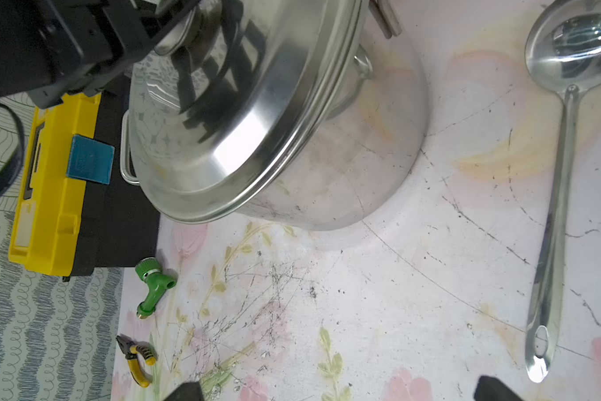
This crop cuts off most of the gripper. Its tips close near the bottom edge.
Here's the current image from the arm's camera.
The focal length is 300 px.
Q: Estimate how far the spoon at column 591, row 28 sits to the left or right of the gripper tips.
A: 18.5cm right
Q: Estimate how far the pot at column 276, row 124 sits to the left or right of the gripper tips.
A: 3.9cm left
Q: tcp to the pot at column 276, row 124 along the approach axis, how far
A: roughly 12.9cm
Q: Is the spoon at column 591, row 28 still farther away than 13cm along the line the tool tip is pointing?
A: yes
